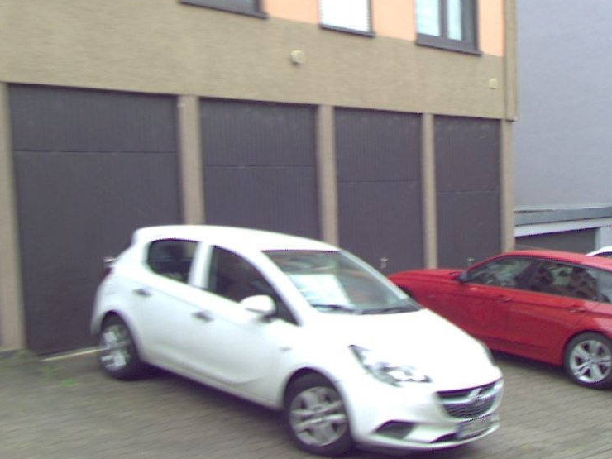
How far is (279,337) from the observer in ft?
20.6

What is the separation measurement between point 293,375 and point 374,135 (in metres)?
6.99

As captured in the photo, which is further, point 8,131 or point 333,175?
point 333,175

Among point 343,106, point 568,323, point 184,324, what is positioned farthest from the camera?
point 343,106

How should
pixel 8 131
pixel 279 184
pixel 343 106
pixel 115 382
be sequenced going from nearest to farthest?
pixel 115 382 < pixel 8 131 < pixel 279 184 < pixel 343 106

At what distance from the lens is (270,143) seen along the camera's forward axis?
11106 mm

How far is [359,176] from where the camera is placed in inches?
489

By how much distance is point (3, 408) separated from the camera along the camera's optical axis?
639 centimetres

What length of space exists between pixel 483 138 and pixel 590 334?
5.95 meters

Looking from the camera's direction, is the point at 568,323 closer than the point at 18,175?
No

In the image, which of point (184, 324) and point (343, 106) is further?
point (343, 106)

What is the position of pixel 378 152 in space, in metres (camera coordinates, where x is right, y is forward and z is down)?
(1.10, 12.71, -1.13)

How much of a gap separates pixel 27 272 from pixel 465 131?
852 centimetres

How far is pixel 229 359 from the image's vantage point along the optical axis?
6612mm

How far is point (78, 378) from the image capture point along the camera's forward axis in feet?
24.4

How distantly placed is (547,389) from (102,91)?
5.85 m

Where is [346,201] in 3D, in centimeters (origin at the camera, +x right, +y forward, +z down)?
(59, 1217, -39)

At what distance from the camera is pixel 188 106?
10.0m

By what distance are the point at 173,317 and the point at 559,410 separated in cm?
387

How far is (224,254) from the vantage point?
730cm

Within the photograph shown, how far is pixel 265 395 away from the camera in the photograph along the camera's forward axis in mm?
6401

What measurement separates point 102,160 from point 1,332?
6.99ft

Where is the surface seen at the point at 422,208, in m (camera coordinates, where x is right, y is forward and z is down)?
(1.90, 13.52, -0.32)
